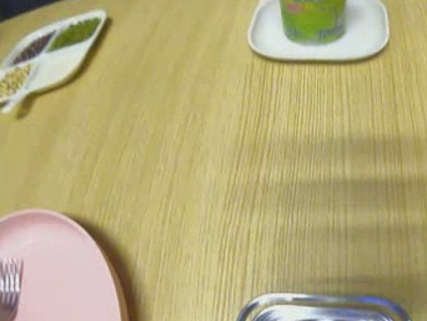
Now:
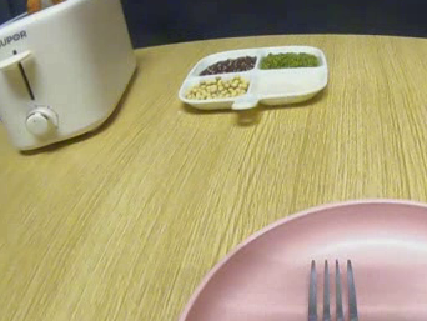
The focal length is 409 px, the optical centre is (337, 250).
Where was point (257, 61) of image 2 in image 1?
[52, 39]
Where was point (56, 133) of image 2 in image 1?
out of view
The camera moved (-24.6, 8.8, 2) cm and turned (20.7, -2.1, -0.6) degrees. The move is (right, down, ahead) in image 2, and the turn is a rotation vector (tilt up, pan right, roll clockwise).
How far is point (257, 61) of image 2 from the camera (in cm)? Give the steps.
Match in image 1: (52, 39)
Lens distortion: too large to triangulate
Depth ≈ 42.2 cm
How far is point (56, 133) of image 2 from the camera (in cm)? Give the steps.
Match in image 1: out of view, so can't triangulate
Depth ≈ 32.4 cm
